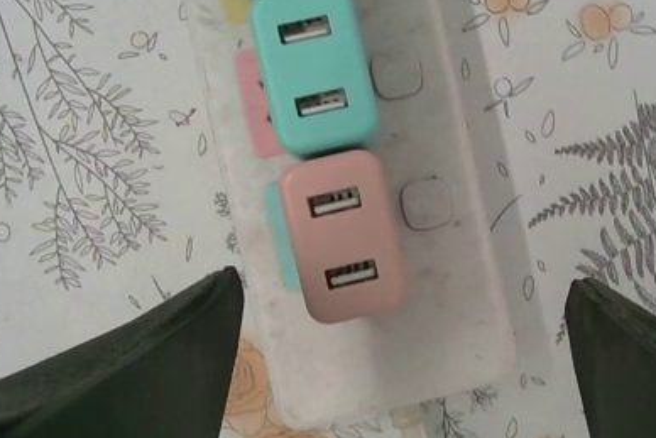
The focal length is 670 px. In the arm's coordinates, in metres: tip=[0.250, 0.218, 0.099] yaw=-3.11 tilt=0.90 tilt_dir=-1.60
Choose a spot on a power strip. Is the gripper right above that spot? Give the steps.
Power strip: pixel (443, 344)
Spot straight below the gripper: (399, 285)
Offset right in the picture ~ 0.017 m
Offset up in the picture ~ -0.022 m
Picture right, in the arm's axes = (cos(yaw), sin(yaw)) = (cos(-3.11), sin(-3.11)) = (-1.000, -0.032)
Picture up, in the arm's axes = (-sin(yaw), cos(yaw)) = (0.032, -1.000)
Move = offset right * picture right + offset up * picture up = 0.017 * (-1.000, -0.032) + (-0.022) * (0.032, -1.000) = (-0.018, 0.021) m
New position = tip + move = (0.250, 0.218) + (-0.018, 0.021) = (0.232, 0.239) m
Length of the move = sqrt((-0.018)**2 + 0.021**2) = 0.028 m
Lined up (within 0.02 m)? 0.028 >= 0.02, so no
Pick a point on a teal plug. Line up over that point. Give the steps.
Teal plug: pixel (315, 71)
Spot straight below the gripper: (399, 285)
Offset right in the picture ~ -0.020 m
Offset up in the picture ~ 0.053 m
Picture right, in the arm's axes = (cos(yaw), sin(yaw)) = (cos(-3.11), sin(-3.11)) = (-1.000, -0.032)
Picture up, in the arm's axes = (-sin(yaw), cos(yaw)) = (0.032, -1.000)
Move = offset right * picture right + offset up * picture up = -0.020 * (-1.000, -0.032) + 0.053 * (0.032, -1.000) = (0.022, -0.052) m
New position = tip + move = (0.250, 0.218) + (0.022, -0.052) = (0.272, 0.166) m
Length of the move = sqrt(0.022**2 + (-0.052)**2) = 0.056 m
Already lined up (within 0.02 m)? 0.056 >= 0.02, so no
